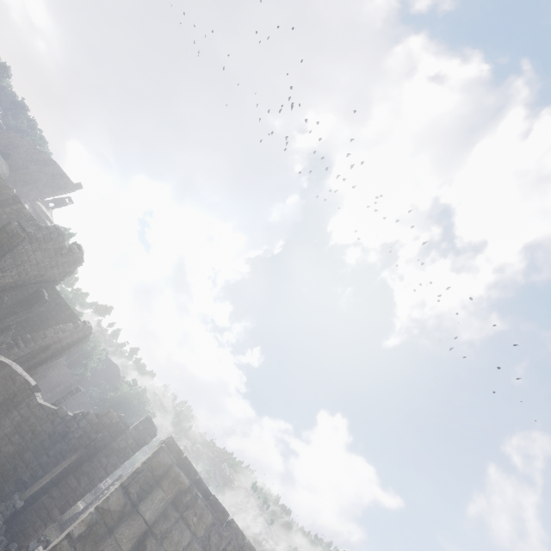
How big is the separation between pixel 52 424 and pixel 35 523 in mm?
4182

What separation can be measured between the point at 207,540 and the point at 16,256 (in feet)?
43.3

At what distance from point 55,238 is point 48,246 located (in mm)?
552

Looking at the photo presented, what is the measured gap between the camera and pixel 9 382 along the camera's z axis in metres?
14.8

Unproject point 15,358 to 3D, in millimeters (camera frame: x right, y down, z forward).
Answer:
(-18375, 5862, 19438)

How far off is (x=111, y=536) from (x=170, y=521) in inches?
52.5

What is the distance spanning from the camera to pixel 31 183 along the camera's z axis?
49.0 m

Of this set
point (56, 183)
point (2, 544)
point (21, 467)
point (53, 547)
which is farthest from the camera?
point (56, 183)

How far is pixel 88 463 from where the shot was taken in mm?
14727

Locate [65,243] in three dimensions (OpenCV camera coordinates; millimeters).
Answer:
(-10356, -1595, 13609)

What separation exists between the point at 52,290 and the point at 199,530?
27125 mm

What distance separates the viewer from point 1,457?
1353cm

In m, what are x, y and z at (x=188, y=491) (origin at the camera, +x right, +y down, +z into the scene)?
(-2.40, 5.99, 7.65)

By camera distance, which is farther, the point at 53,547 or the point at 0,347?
the point at 0,347

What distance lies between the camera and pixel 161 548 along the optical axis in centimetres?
685

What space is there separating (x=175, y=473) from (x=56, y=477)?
467 inches

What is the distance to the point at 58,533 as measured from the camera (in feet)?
67.2

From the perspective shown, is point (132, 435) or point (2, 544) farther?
point (132, 435)

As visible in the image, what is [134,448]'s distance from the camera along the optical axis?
15.9 meters

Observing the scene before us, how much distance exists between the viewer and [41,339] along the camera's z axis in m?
19.8

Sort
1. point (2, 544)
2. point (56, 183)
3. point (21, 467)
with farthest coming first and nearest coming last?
point (56, 183) > point (21, 467) > point (2, 544)

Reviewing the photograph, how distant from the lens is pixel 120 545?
641cm

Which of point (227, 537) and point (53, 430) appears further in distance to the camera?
point (53, 430)
